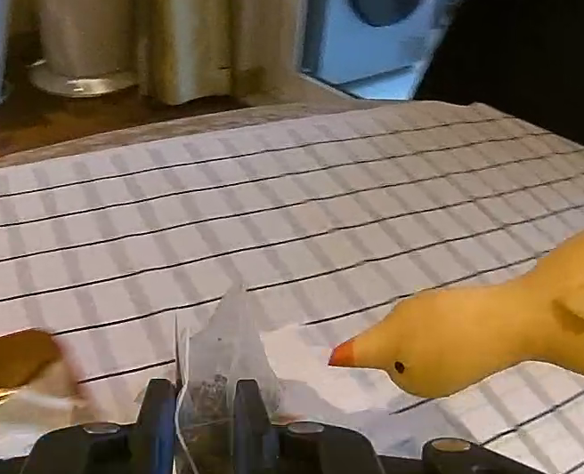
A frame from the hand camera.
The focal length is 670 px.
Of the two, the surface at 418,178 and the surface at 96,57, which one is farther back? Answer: surface at 96,57
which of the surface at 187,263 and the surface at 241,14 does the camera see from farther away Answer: surface at 241,14
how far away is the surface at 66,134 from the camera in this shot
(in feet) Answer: 5.3
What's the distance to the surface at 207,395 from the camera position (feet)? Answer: 0.5
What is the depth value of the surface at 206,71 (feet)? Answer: 5.8
